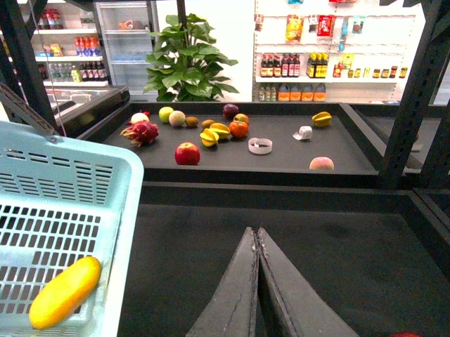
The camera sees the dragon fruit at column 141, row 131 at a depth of 120 cm.
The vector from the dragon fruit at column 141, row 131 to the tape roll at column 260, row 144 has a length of 51 cm.
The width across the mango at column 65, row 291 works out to 6 cm.
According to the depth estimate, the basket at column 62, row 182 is 46 cm from the camera.
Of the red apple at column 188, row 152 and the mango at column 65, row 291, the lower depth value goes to the mango.
